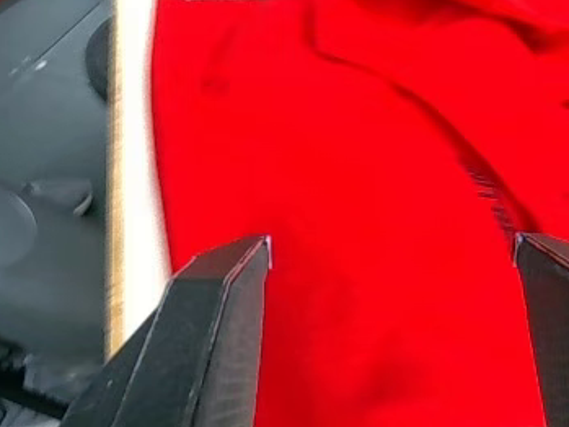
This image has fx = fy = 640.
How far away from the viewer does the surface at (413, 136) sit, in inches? Looks like 9.3 in.
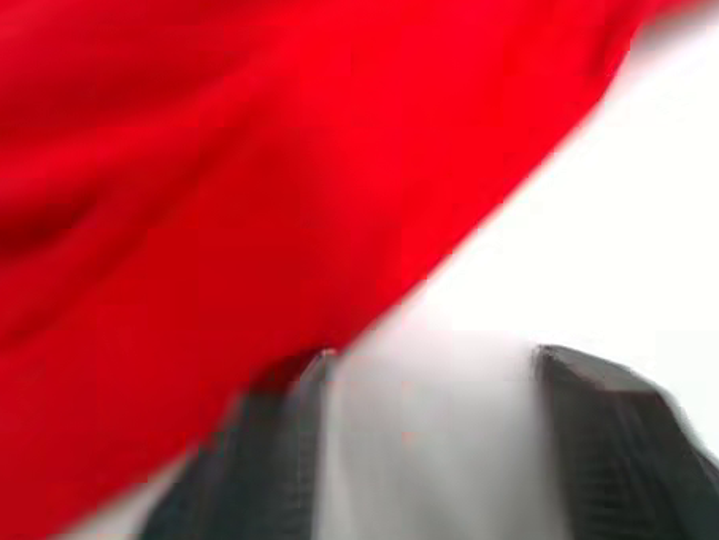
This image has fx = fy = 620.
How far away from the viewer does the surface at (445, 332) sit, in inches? Looks like 4.1 in.
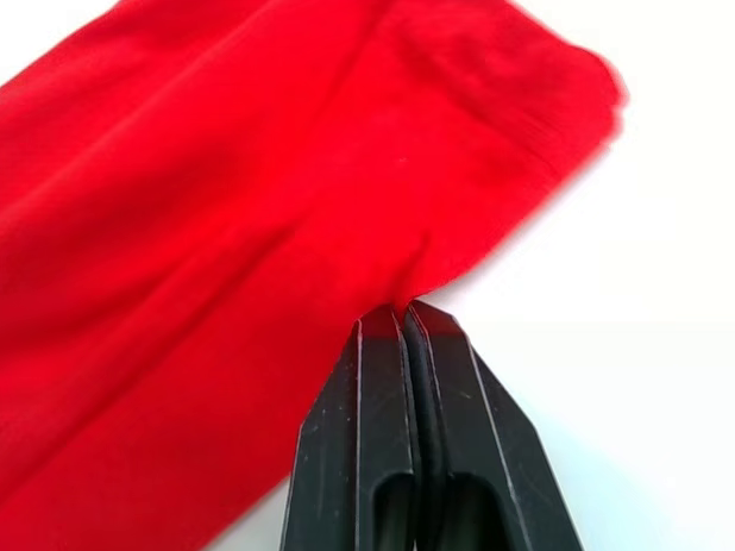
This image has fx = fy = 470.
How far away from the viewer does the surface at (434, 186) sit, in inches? Looks like 4.0 in.
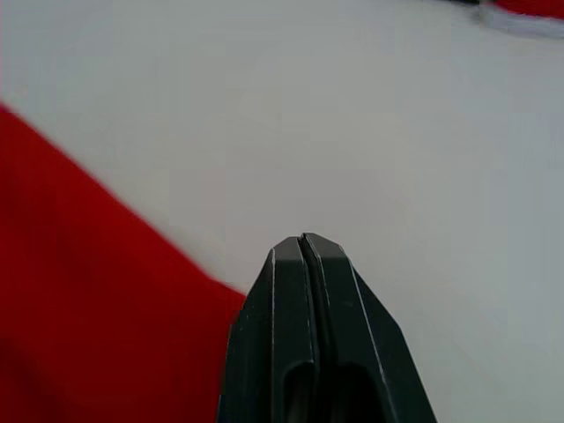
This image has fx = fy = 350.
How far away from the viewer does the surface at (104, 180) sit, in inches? Looks like 6.5 in.
